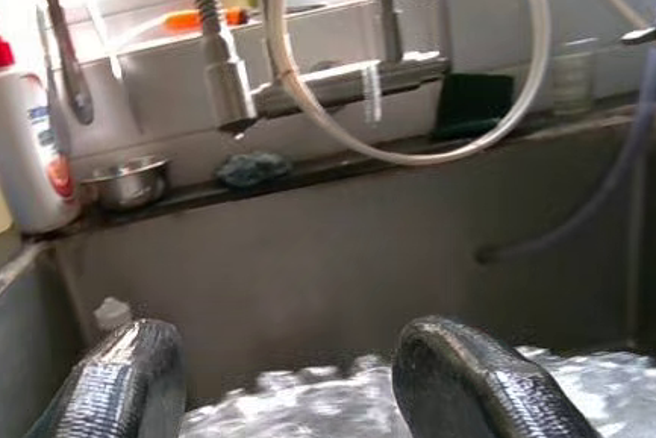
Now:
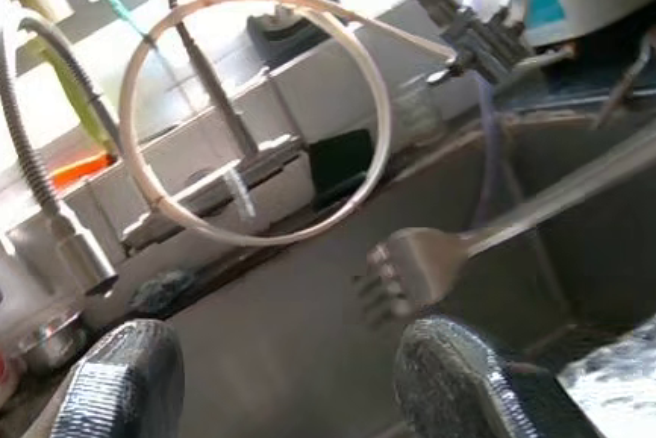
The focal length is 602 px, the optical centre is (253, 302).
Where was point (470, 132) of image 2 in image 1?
[617, 116]
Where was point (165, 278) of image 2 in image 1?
[261, 157]
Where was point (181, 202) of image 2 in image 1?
[307, 84]
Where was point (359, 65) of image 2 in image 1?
[532, 8]
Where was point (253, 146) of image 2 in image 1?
[399, 52]
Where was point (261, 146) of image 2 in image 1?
[406, 55]
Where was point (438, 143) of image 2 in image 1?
[580, 116]
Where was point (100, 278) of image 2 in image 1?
[240, 115]
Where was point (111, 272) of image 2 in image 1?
[251, 113]
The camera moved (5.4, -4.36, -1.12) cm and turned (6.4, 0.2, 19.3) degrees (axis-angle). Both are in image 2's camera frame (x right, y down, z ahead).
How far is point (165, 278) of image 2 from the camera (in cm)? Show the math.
Match in image 1: (261, 157)
Lens distortion: small
Without the rotation = (261, 157) rotated by (-6.4, -0.2, -19.3) degrees = (222, 231)
Parallax in x = 222 - 165 = 57 px
Pixels from centre = 222 - 253 = -31 px
Depth = (focal length · move right - pixels from centre · move ahead) / parallax = (602 · 5.4 - (-31) · (-1.12)) / 57 = (3250.8 - 34.72) / 57 = 3216.08 / 57 = 56.4 cm
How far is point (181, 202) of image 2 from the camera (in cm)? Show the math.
Match in image 1: (307, 84)
Lens distortion: small
Without the rotation = (307, 84) rotated by (-6.4, -0.2, -19.3) degrees = (242, 151)
Parallax in x = 242 - 181 = 61 px
Pixels from centre = 242 - 253 = -11 px
Depth = (focal length · move right - pixels from centre · move ahead) / parallax = (602 · 5.4 - (-11) · (-1.12)) / 61 = (3250.8 - 12.32) / 61 = 3238.48 / 61 = 53.1 cm
